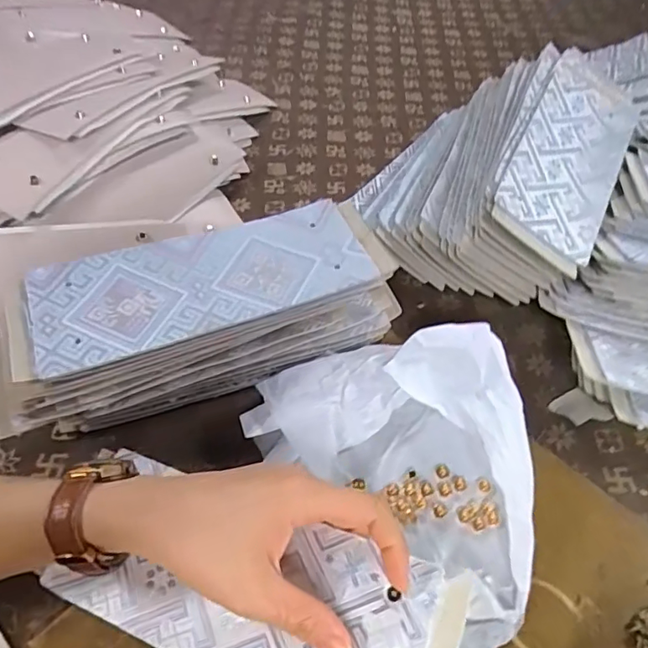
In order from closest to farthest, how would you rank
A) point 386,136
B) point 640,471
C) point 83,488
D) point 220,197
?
point 83,488
point 640,471
point 220,197
point 386,136

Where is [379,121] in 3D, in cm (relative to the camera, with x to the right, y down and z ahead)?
(7.0, -25.7, 69.1)

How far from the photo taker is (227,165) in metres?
0.582

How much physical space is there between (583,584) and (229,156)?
503mm

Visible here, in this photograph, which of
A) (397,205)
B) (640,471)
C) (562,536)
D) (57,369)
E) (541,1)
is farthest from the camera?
(541,1)

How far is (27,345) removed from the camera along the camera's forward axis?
32.6 cm

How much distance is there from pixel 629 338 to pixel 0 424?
457mm

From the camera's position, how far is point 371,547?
29.9cm

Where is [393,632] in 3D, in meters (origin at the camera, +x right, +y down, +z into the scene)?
(0.035, 0.154, 0.270)

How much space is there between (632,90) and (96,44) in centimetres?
67.4

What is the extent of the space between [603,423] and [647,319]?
0.321ft

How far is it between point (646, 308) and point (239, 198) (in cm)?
39.7

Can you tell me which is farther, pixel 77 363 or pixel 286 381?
pixel 286 381

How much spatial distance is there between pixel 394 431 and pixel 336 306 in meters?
0.100

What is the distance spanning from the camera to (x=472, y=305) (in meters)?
0.486

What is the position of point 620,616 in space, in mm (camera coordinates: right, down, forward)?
(178, 175, 322)

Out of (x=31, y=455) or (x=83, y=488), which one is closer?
(x=83, y=488)

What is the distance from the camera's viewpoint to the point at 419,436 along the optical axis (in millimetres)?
393

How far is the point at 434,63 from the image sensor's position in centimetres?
81.2

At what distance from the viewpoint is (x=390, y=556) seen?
0.278 metres

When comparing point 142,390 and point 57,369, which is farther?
point 142,390

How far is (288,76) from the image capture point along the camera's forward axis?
0.756 m

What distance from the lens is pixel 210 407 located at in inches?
16.39
